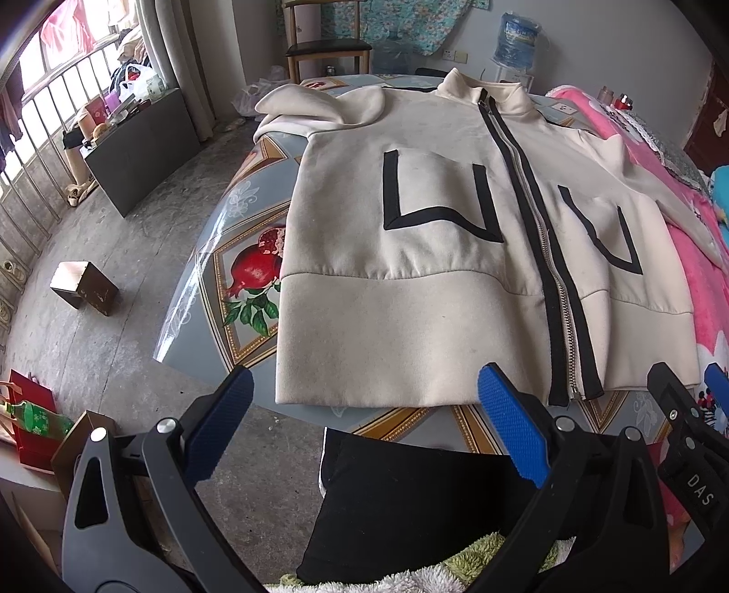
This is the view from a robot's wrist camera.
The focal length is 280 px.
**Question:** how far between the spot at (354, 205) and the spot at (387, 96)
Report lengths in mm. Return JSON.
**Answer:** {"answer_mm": 302}

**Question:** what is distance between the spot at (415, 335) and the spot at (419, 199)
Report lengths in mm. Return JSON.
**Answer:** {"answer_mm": 124}

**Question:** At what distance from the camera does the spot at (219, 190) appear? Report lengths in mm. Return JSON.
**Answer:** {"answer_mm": 992}

